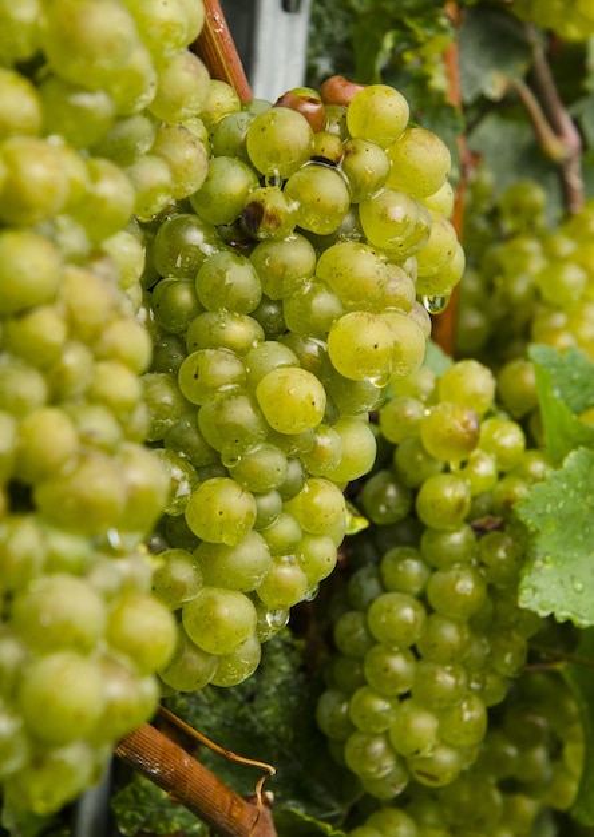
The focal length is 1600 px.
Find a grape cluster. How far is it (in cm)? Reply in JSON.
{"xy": [282, 352], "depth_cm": 30.2}
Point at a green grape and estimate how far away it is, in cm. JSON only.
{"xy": [60, 697], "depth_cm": 24.4}
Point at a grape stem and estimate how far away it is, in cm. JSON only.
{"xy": [553, 125], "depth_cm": 54.4}
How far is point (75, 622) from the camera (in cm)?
24.7
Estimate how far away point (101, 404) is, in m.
0.257
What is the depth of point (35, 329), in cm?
25.2
